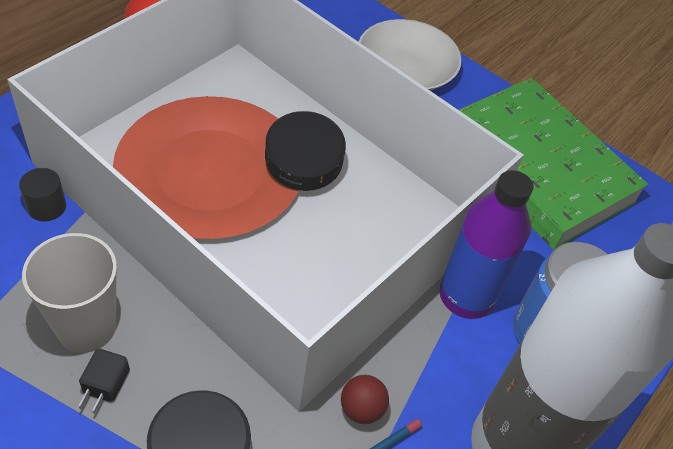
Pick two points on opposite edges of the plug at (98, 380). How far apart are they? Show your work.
Real span ≈ 3.4 cm
Endpoints: (83, 372), (118, 391)
Apparent span = √((118 - 83)² + (391 - 372)²) = 40 px
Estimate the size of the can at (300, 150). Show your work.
Real span ≈ 8.4 cm
Endpoints: (265, 150), (345, 150)
Apparent span = 345 - 265 = 80 px
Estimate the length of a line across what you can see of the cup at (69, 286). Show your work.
Real span ≈ 10.7 cm
Endpoints: (69, 233), (69, 349)
Apparent span = 349 - 233 = 116 px
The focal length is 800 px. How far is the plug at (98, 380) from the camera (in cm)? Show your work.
Depth = focal length × real span / apparent span = 800 × 3.4 / 40 = 68.0 cm
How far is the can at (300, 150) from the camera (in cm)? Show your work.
Depth = focal length × real span / apparent span = 800 × 8.4 / 80 = 84.0 cm
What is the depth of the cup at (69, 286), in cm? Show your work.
Depth = focal length × real span / apparent span = 800 × 10.7 / 116 = 73.8 cm
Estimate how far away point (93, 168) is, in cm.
72.9
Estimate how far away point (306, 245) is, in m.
0.821
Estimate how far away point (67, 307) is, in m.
0.644
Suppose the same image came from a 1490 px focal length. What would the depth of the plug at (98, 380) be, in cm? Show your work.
Depth = focal length × real span / apparent span = 1490 × 3.4 / 40 = 126.7 cm
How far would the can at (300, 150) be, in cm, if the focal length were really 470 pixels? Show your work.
Depth = focal length × real span / apparent span = 470 × 8.4 / 80 = 49.4 cm
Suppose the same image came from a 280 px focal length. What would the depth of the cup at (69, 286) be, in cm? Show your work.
Depth = focal length × real span / apparent span = 280 × 10.7 / 116 = 25.8 cm
